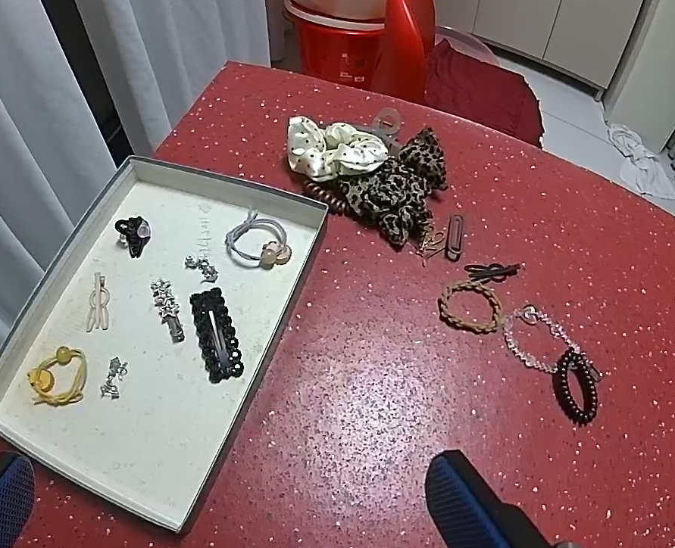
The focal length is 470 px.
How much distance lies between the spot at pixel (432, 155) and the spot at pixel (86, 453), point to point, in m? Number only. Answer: 0.411
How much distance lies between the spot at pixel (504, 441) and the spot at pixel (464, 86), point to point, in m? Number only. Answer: 0.884
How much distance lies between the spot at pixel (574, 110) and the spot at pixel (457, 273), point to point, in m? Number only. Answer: 1.542
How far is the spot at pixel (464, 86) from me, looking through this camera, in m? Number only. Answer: 1.005
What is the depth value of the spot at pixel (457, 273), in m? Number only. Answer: 0.424
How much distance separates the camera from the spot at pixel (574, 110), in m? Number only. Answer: 1.558
